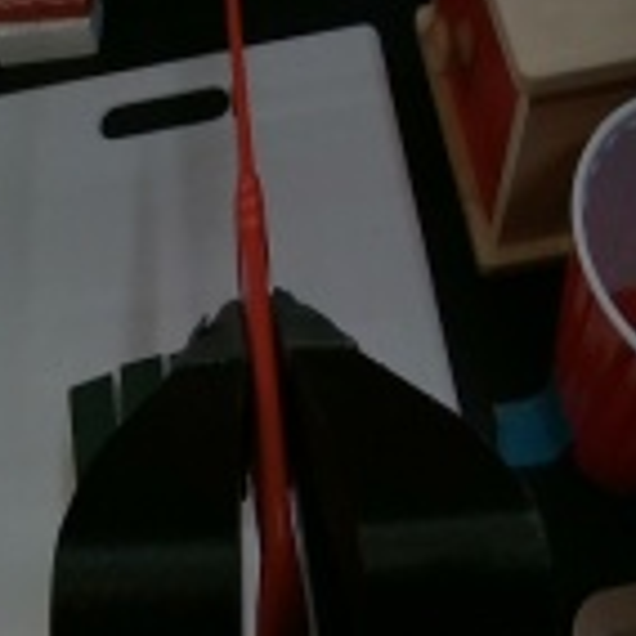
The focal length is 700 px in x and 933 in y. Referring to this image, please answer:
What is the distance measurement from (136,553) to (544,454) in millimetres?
293

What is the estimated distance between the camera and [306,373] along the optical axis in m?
0.11

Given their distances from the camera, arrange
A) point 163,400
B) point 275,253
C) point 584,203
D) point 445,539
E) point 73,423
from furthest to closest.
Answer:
point 275,253, point 73,423, point 584,203, point 163,400, point 445,539

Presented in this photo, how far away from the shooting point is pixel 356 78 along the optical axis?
436mm

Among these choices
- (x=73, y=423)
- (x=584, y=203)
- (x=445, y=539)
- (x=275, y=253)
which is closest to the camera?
(x=445, y=539)

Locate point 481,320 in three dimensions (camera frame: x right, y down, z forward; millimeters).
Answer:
(81, 0, 367)

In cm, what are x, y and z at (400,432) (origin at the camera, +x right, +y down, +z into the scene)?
(1.0, 1.1, 9.1)

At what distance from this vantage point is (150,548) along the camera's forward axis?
0.07 meters

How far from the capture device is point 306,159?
1.348ft

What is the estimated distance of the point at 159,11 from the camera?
0.47 metres

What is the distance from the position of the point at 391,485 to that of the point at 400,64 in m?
0.39

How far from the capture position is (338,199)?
0.40m

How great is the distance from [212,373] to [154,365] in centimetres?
21.5

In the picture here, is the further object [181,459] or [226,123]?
[226,123]

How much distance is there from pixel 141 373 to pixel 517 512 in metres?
0.25

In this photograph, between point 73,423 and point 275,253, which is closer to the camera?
point 73,423

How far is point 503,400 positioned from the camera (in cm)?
34.9

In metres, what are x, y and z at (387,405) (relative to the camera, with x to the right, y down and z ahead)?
(0.009, 0.009, 0.096)

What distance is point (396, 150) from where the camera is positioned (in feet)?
1.35

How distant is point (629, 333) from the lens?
24.1 centimetres

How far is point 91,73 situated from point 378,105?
0.19 m

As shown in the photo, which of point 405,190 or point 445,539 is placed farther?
point 405,190

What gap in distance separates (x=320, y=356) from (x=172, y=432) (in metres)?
0.03
